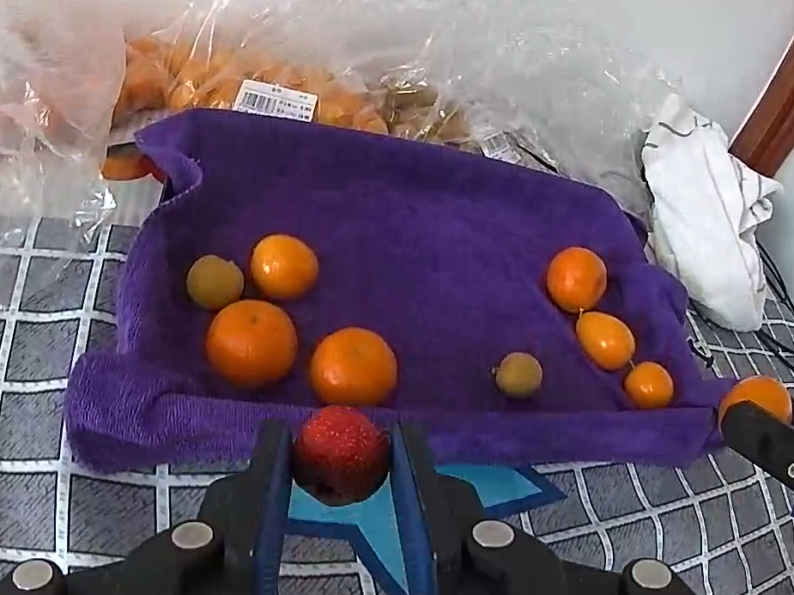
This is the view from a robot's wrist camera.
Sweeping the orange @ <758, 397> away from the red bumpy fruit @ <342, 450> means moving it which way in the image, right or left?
right
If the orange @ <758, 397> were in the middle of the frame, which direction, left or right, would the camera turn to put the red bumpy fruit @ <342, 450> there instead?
left
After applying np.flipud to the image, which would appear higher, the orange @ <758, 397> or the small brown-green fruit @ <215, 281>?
the orange
